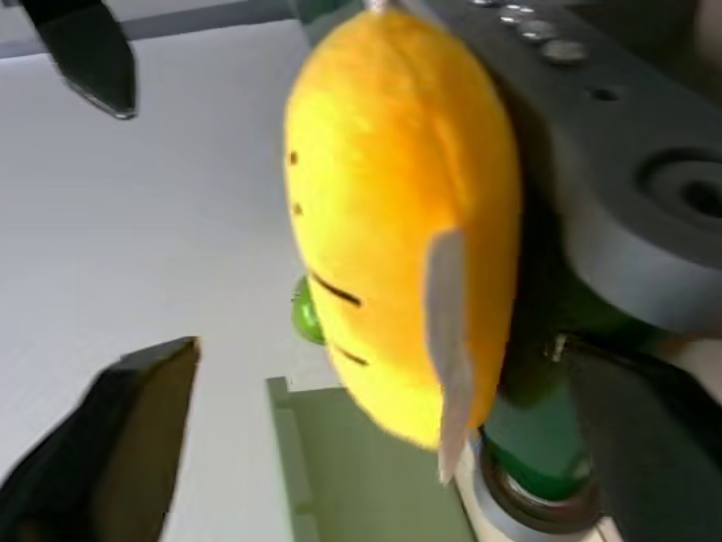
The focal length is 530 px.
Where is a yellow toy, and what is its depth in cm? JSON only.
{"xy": [403, 187], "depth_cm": 8.4}
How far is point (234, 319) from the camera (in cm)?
65.9
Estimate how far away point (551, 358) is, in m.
0.110
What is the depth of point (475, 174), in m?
0.084
